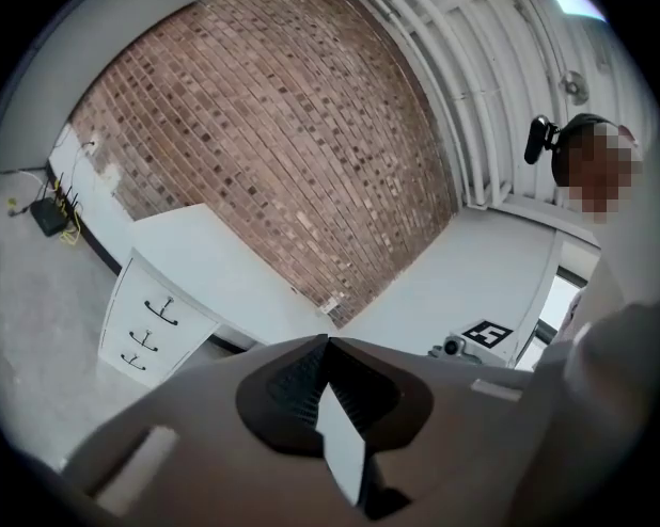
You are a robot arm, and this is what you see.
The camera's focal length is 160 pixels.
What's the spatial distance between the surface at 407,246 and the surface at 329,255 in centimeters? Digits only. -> 77.0
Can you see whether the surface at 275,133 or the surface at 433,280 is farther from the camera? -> surface at 433,280
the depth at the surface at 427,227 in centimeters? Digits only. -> 140.7
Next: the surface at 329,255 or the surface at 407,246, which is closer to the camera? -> surface at 329,255
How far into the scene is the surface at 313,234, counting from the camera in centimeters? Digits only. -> 100.1
